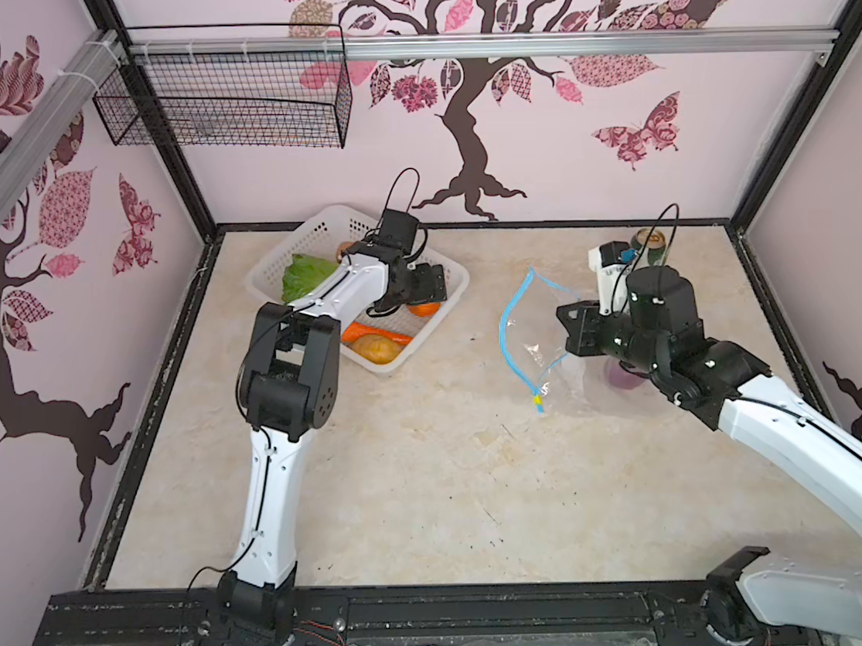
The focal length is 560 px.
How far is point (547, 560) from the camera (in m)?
0.81
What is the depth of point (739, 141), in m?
1.15
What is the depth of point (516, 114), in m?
1.08
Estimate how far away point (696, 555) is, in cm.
81.5
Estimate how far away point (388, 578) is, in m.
0.80
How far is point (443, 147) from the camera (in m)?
1.13
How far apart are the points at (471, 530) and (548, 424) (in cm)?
21.4
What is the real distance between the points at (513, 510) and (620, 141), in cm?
74.0
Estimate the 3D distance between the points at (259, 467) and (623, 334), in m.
0.45
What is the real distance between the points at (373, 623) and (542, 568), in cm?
24.7
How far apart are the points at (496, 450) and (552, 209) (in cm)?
57.4
